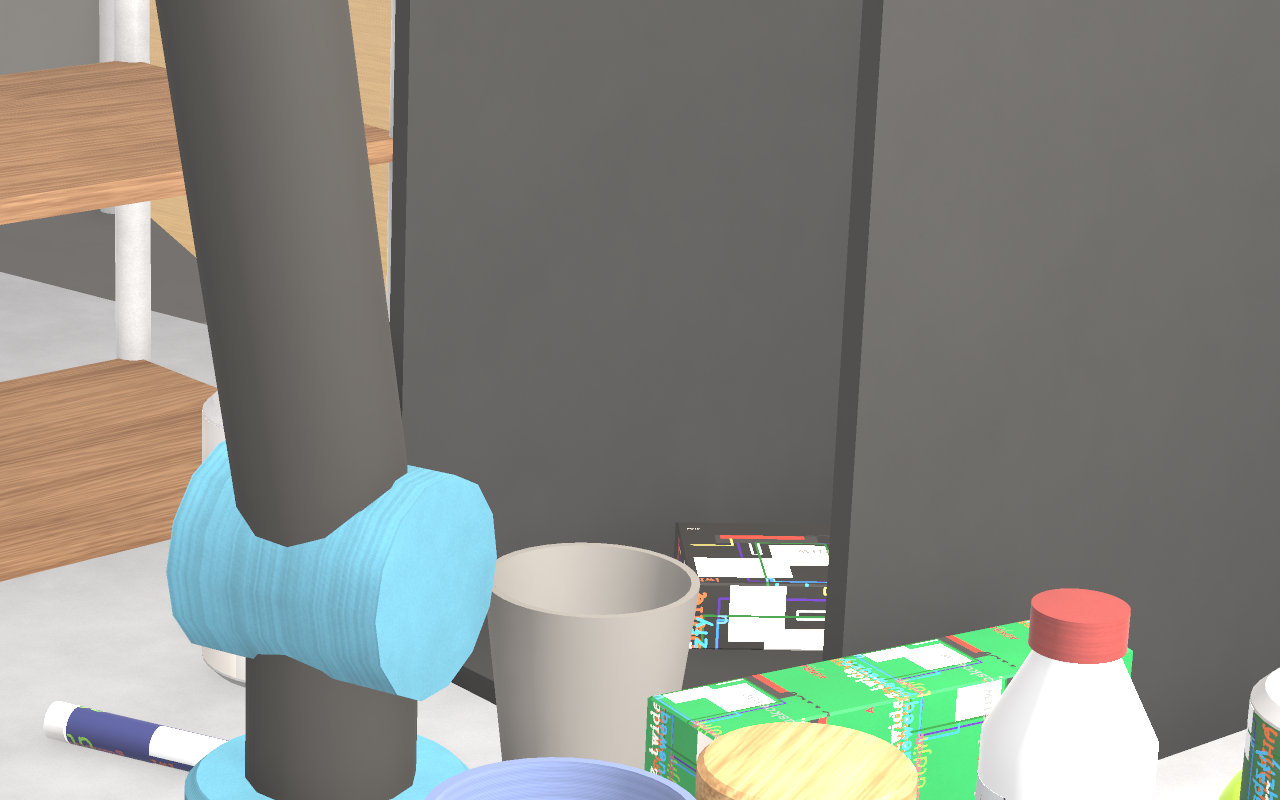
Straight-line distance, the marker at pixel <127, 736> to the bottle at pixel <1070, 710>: 15.0 in.
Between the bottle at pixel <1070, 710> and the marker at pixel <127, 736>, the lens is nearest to the bottle.
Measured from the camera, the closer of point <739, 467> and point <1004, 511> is point <1004, 511>.
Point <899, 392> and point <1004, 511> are 3.0 in apart.
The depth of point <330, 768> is 41.0 in.
